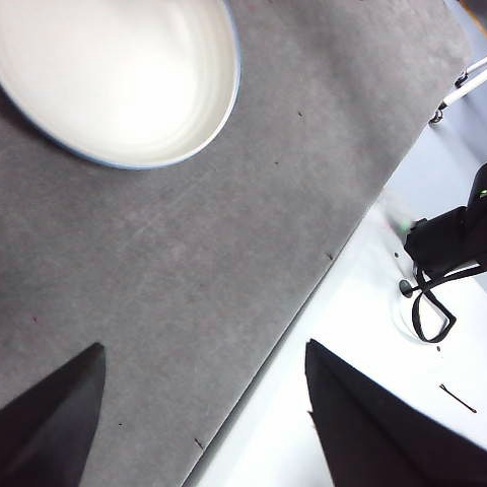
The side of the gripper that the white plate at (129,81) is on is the left.
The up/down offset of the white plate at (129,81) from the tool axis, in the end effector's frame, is 6 centimeters up.
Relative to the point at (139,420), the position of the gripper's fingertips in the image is higher.
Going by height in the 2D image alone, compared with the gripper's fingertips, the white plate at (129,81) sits higher.
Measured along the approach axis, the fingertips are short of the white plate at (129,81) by 30 centimeters.
